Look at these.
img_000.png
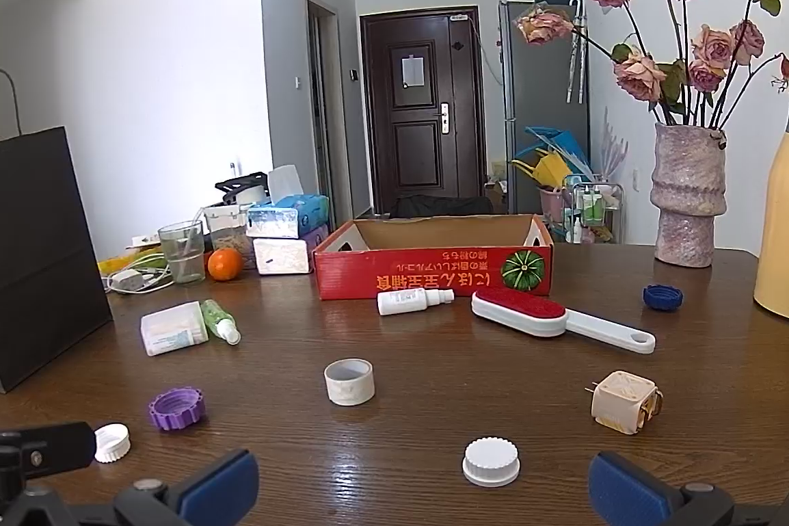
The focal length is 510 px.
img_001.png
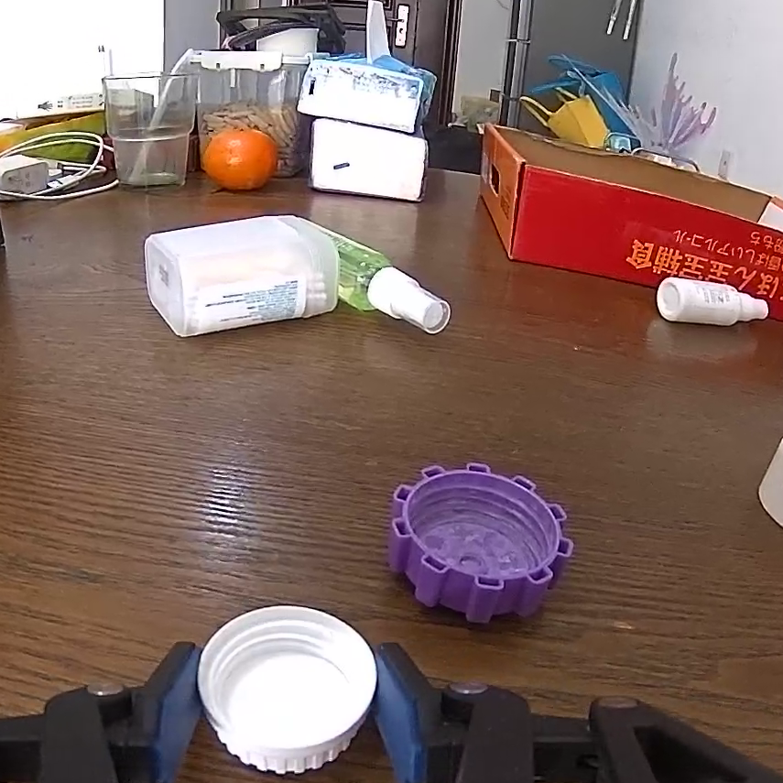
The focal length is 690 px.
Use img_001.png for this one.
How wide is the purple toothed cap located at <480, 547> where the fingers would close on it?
5.1 cm.
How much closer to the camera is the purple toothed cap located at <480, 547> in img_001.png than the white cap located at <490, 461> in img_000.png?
14.5 cm.
